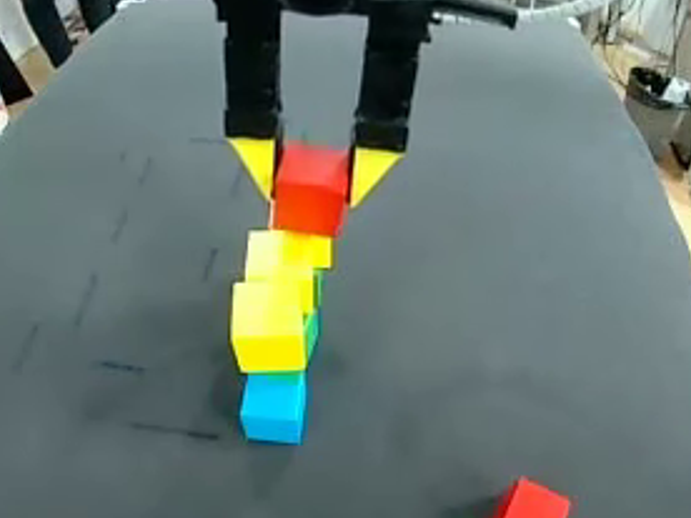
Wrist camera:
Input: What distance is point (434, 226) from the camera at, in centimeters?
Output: I'd estimate 38.6cm.
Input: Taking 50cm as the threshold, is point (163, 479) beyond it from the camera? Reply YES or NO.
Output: NO
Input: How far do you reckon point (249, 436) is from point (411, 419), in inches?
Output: Best guess: 3.6in.
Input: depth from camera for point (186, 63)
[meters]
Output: That's 0.566m.
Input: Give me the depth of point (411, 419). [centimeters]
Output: Roughly 28.5cm.
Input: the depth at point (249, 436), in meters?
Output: It's 0.266m away.
